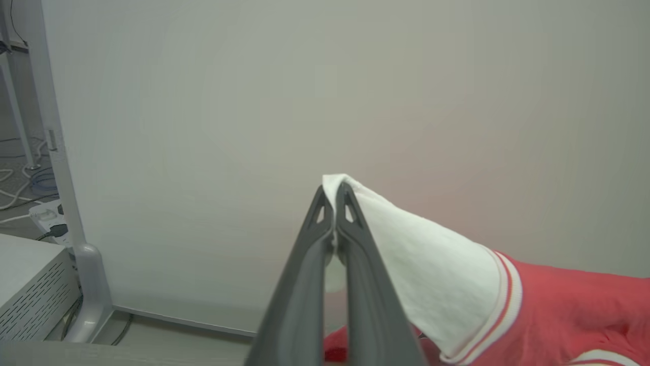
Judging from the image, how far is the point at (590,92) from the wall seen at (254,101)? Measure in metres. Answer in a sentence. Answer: The vector from the point at (590,92) to the wall seen at (254,101) has a length of 0.425 metres.
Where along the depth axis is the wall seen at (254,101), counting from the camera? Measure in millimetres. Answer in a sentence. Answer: The camera sees the wall seen at (254,101) at a depth of 306 millimetres.
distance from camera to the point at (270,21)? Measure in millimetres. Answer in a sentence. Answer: The point at (270,21) has a depth from the camera of 269 millimetres.
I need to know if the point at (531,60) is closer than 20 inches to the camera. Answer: Yep.
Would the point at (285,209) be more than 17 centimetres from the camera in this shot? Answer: Yep.
